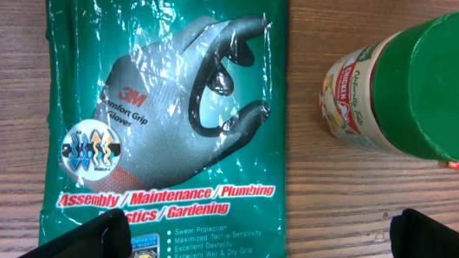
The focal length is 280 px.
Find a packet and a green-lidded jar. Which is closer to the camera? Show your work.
Packet: pixel (166, 35), depth ≈ 15.5 cm
Green-lidded jar: pixel (424, 93), depth ≈ 11.6 cm
Compare the depths: 11.6 < 15.5
Closer: green-lidded jar
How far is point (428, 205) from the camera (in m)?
0.22
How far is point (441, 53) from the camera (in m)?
0.12
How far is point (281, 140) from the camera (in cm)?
17.8
